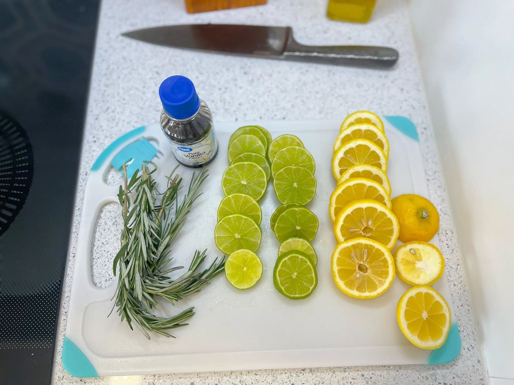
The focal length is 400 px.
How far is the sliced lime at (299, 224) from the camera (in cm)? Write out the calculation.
Edge pixels: (275, 224), (318, 224)
True span ~ 3.9 cm
Span in pixels = 318 - 275 = 43 px
Distance = focal length * true span / span in pixels = 400 * 3.9 / 43 = 36.3 cm
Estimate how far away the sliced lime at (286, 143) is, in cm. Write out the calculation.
Edge pixels: (267, 157), (301, 141)
True span ~ 3.6 cm
Span in pixels = sqrt((301 - 267)**2 + (157 - 141)**2) = 38 px
Distance = focal length * true span / span in pixels = 400 * 3.6 / 38 = 37.9 cm
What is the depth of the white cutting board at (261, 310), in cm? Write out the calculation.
Edge pixels: (62, 345), (459, 330)
True span ~ 34.9 cm
Span in pixels = sqrt((459 - 62)**2 + (345 - 330)**2) = 397 px
Distance = focal length * true span / span in pixels = 400 * 34.9 / 397 = 35.2 cm
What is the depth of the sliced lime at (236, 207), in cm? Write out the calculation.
Edge pixels: (217, 210), (261, 210)
True span ~ 4.0 cm
Span in pixels = 261 - 217 = 44 px
Distance = focal length * true span / span in pixels = 400 * 4.0 / 44 = 36.4 cm
